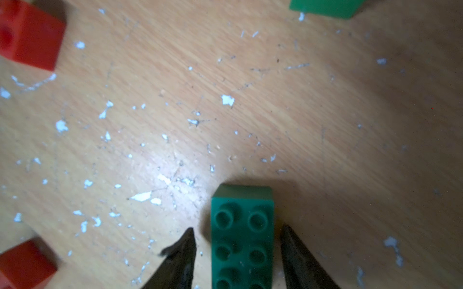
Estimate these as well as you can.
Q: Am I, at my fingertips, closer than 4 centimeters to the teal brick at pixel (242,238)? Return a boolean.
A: True
